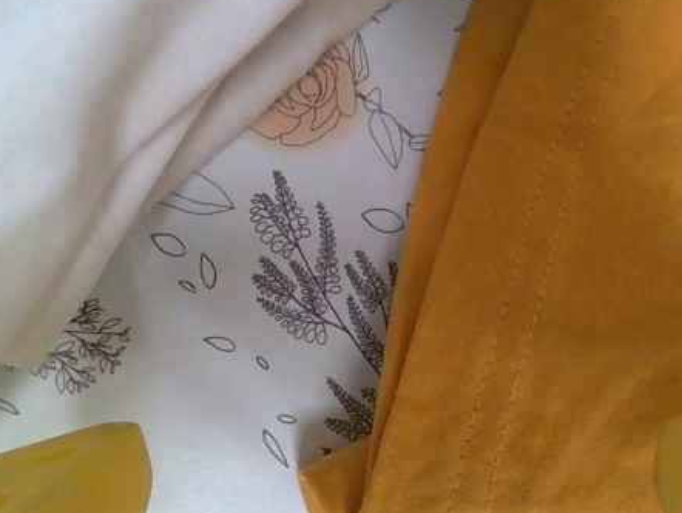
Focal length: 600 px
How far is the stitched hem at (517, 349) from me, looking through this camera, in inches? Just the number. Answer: 4.5
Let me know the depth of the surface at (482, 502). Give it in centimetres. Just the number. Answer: 11.0
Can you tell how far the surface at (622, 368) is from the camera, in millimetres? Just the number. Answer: 112
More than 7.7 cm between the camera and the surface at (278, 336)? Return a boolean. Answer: True
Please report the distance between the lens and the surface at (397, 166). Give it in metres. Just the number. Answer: 0.124
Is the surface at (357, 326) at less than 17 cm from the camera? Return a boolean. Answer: True
